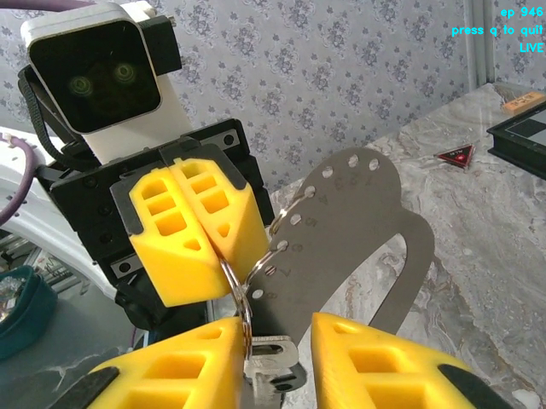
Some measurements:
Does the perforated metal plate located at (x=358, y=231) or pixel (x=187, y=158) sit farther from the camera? I think pixel (x=187, y=158).
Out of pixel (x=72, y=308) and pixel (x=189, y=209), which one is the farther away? It's pixel (x=72, y=308).
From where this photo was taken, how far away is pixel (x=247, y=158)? Roughly 195 millimeters from the viewpoint.
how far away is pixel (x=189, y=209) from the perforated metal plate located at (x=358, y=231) Just about 64 millimeters.
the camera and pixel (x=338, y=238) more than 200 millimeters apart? no
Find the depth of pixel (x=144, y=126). About 167 millimeters.
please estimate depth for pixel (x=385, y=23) Maybe 672 millimeters.
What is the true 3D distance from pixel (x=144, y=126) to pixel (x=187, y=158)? Close to 34 millimeters.
